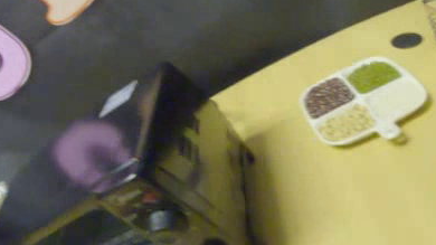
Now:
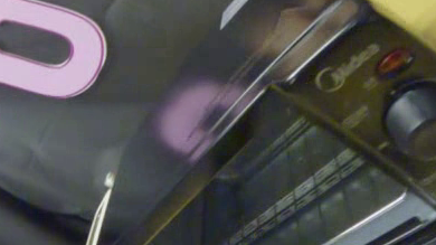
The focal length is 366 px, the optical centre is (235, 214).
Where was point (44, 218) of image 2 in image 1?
out of view
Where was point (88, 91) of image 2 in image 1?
[4, 101]
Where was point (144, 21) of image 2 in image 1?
[67, 58]
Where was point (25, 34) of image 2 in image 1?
out of view
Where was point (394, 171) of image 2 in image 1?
out of view
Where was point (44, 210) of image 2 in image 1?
out of view
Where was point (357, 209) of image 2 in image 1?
out of view
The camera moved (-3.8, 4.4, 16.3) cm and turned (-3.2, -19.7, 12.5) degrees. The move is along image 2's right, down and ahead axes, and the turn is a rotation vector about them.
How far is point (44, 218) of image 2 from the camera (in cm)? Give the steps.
Same point in image 1: out of view, so can't triangulate
Estimated depth: about 88.5 cm
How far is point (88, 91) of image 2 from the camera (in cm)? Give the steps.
Same point in image 1: (4, 101)
Lens distortion: too large to triangulate
Estimated depth: about 68.7 cm
